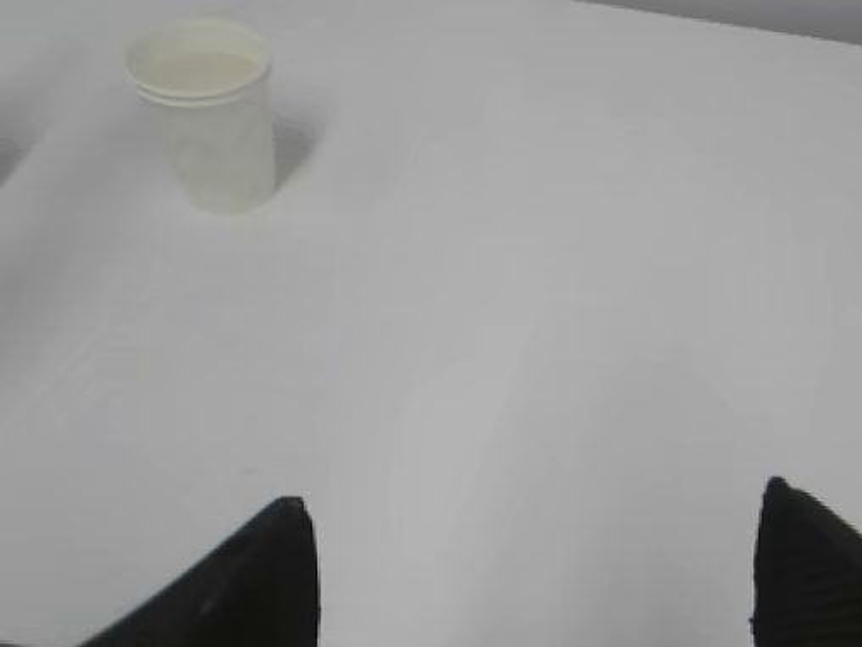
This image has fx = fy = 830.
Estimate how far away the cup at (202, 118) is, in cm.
42.6
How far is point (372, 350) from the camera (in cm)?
42.7
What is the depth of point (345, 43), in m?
0.590
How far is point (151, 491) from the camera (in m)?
0.368
